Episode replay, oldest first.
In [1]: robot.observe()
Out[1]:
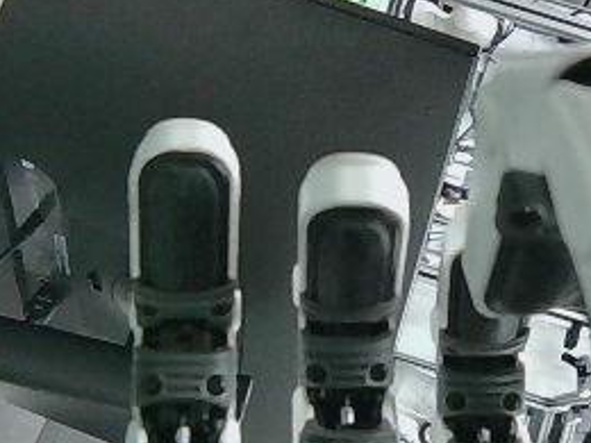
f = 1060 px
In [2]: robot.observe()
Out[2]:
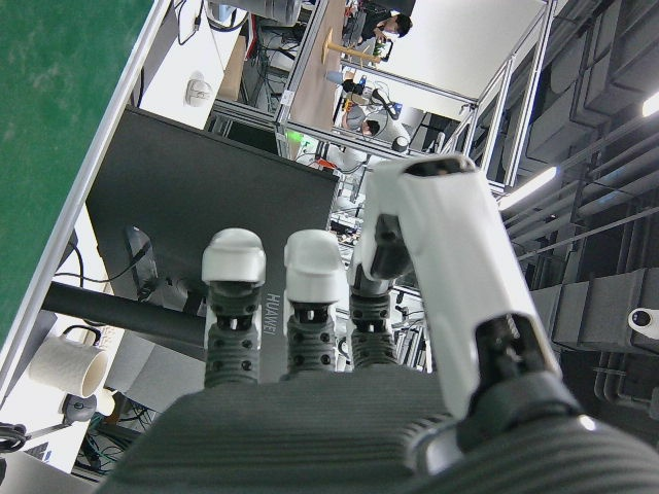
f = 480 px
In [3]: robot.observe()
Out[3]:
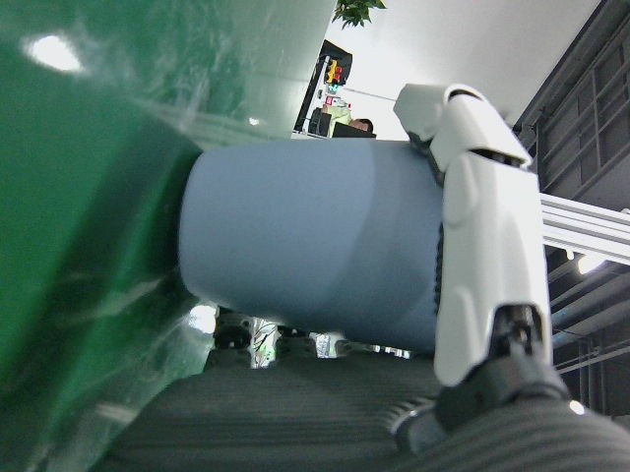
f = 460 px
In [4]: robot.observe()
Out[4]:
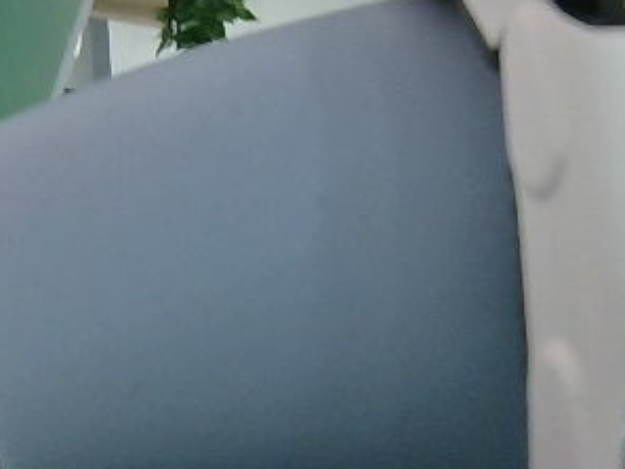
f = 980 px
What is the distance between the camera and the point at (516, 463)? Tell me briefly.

12.9 cm from the camera.

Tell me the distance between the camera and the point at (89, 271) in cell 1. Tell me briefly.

It's roughly 71.1 cm from the lens.

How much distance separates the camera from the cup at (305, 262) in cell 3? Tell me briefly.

15.3 cm from the camera.

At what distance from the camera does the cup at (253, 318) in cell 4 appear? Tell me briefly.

About 12.3 cm from the camera.

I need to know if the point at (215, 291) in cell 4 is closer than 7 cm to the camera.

no

